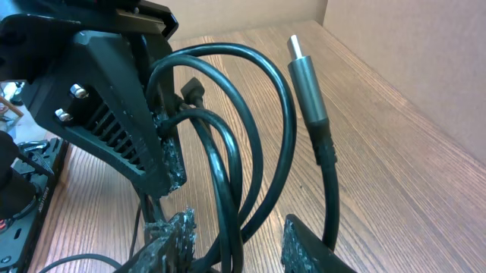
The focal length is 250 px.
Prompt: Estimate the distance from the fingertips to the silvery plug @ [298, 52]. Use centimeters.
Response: The silvery plug @ [298, 52] is located 7 centimeters from the end effector's fingertips.

